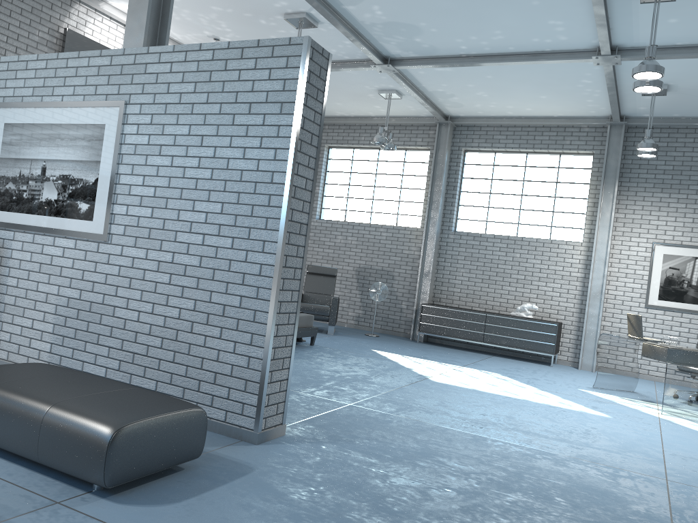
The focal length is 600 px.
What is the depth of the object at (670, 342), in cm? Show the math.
Opposite edges: (658, 340), (679, 342)
Real span: about 23.5 cm
Span in pixels = sqrt((679 - 658)^2 + (342 - 340)^2) = 21 px
Distance from the camera = focal length * real span / span in pixels = 600 * 23.5 / 21 = 671.4 cm
